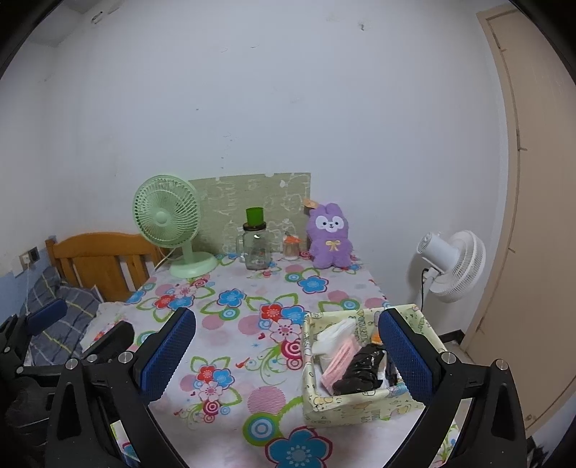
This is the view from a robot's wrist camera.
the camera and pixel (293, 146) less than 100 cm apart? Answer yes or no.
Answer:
yes
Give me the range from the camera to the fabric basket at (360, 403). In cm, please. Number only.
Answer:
18.7
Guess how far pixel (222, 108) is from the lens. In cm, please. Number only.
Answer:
62.8
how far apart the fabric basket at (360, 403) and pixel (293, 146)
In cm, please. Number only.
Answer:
71.2
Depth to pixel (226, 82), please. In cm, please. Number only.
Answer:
59.1
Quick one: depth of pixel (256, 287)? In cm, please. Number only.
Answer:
59.1
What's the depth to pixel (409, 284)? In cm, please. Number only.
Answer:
89.0
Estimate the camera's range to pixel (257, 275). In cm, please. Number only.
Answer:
65.3
